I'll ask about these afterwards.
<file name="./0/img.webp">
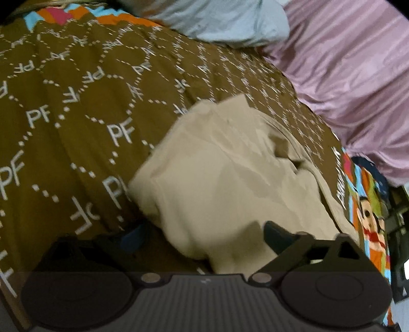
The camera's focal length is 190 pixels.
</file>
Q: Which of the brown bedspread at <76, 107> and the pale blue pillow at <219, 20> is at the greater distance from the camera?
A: The pale blue pillow.
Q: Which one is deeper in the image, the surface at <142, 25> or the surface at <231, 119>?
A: The surface at <142, 25>.
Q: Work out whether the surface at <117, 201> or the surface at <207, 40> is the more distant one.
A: The surface at <207, 40>.
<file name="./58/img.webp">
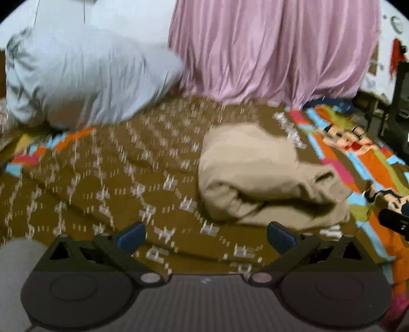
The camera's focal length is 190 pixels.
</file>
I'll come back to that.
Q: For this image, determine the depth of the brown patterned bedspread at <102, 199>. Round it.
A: Approx. 13 inches.
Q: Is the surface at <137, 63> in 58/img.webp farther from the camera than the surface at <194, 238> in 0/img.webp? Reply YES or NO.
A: YES.
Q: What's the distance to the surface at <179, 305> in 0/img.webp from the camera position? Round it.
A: Approx. 2 inches.
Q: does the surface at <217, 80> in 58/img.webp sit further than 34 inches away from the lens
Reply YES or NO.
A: YES.
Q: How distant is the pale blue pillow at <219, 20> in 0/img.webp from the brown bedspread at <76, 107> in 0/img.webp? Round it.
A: Approx. 22 inches.
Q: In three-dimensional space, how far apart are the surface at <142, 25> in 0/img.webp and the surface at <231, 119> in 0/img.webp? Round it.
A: Approx. 15 inches.
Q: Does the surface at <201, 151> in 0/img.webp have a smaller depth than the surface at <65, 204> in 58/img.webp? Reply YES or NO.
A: YES.
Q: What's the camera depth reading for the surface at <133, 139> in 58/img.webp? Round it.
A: Approx. 23 inches.
